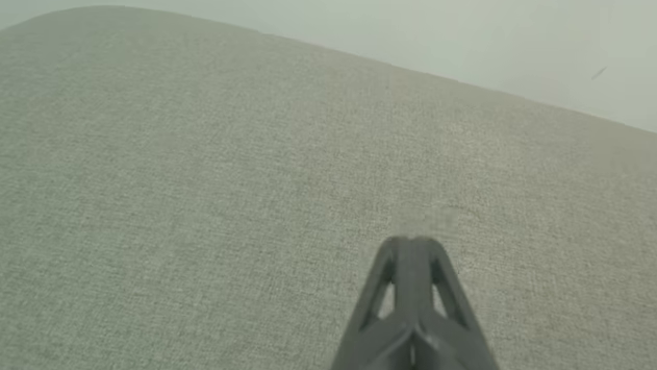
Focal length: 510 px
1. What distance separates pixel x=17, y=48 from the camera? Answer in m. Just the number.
0.404
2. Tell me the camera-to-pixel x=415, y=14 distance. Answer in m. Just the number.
0.651
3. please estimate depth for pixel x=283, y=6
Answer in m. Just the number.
0.678
